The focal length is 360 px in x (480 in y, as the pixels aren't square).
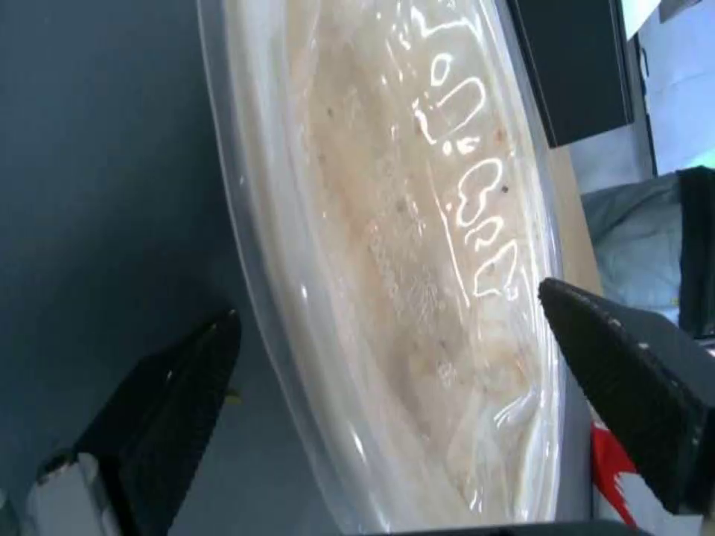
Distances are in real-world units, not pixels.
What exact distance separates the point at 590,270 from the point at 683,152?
2.407m

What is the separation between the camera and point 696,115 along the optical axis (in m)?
2.187

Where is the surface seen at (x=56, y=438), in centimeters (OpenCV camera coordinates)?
(-6.8, 2.8, 8.1)

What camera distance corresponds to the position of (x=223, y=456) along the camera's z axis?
109 millimetres

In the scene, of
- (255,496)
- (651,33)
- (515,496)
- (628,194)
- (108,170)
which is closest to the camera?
(108,170)

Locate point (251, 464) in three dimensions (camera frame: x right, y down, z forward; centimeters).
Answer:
(-3.4, 4.6, 11.6)

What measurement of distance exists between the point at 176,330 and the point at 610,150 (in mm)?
3091

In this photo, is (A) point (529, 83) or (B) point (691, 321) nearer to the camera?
(A) point (529, 83)

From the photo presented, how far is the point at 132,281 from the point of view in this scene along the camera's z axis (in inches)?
3.73

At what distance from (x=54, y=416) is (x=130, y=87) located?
64 mm

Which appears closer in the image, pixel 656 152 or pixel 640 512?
pixel 640 512

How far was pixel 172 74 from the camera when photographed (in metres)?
0.105

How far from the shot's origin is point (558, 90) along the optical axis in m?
0.425

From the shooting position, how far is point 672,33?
213.8 cm

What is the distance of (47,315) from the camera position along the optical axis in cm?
8.1

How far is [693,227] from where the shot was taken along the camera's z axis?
0.923 metres

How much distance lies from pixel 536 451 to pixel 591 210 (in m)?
1.263
